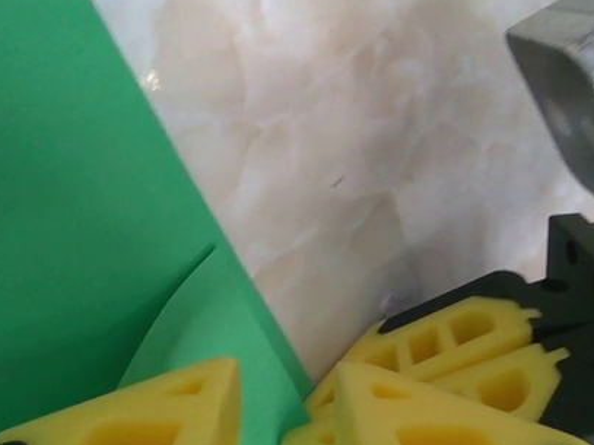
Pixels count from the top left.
Comparing pixel (495, 101) and pixel (151, 226), the more distant object is pixel (495, 101).
The camera's distance to pixel (391, 419) comes out to 7.2 cm.
distance from pixel (116, 202) to pixel (151, 226) is roughly 0.9 cm
The range from the camera to pixel (553, 302) is 12.6 cm.
The photo places pixel (107, 387) at a depth of 10.8 cm.
Measured from the camera, pixel (37, 266) is 9.6 cm away.
